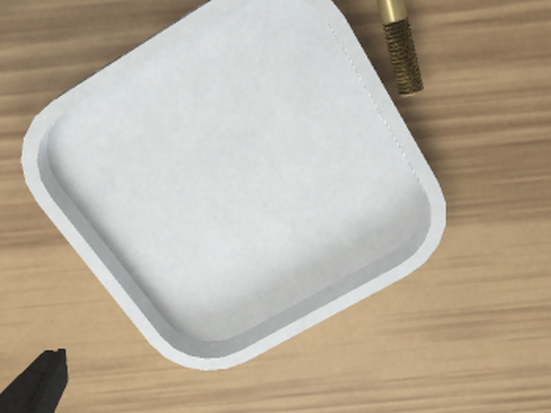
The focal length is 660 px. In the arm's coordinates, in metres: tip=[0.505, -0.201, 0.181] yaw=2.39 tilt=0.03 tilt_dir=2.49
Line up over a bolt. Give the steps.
Bolt: pixel (391, 2)
Spot straight below the gripper: (284, 91)
Error right in the image ≈ 0.042 m
Error up in the image ≈ 0.042 m
Image right, in the arm's axes = (cos(yaw), sin(yaw)) = (cos(2.39), sin(2.39)) = (-0.731, 0.683)
Image up, in the arm's axes = (-sin(yaw), cos(yaw)) = (-0.683, -0.731)
Move = error right × image right + error up × image up = 0.042 × (-0.731, 0.683) + 0.042 × (-0.683, -0.731) = (-0.059, -0.002) m
Goal = tip + move = (0.505, -0.201) + (-0.059, -0.002) = (0.446, -0.203) m
Distance to move = √((-0.059)² + (-0.002)²) = 0.059 m
Lined up before the move (within 0.02 m)? 0.059 ≥ 0.02, so no
